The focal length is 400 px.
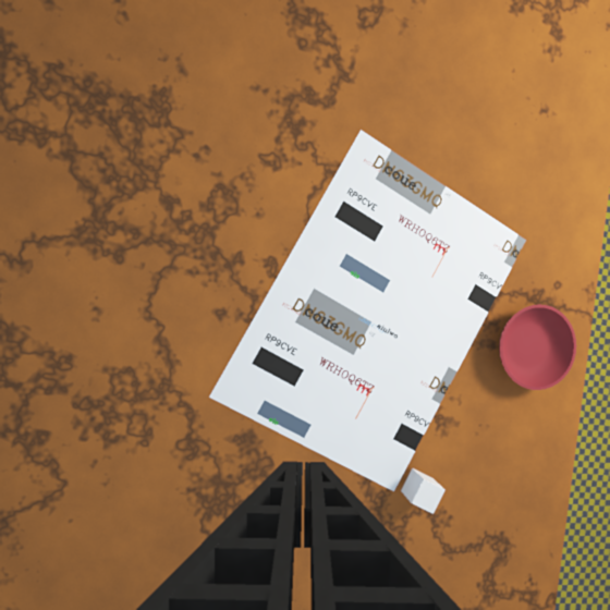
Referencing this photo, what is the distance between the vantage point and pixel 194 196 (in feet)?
1.213

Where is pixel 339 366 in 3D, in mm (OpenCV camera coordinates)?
(34, 61, 395)

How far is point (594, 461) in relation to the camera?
1317 mm

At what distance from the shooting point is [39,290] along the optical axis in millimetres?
350

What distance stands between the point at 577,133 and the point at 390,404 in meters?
0.356

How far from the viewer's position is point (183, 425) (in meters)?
0.372

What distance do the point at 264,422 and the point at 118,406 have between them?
13.3 cm

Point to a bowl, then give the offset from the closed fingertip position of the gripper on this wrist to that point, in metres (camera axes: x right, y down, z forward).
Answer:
(538,346), offset (0.249, -0.013, 0.292)

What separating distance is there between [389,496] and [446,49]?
458 mm

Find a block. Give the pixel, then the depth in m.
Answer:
(423, 490), 0.384 m

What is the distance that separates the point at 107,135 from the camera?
1.169ft

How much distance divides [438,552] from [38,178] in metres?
0.527

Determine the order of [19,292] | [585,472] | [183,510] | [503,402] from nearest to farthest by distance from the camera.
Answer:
[19,292] → [183,510] → [503,402] → [585,472]

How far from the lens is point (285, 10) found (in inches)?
14.96

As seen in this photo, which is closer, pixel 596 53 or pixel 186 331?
pixel 186 331

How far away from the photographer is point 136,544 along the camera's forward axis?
0.367 m

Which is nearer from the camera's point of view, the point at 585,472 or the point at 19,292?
the point at 19,292

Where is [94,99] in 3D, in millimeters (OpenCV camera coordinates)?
(-187, -182, 354)

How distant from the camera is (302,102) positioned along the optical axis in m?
0.384
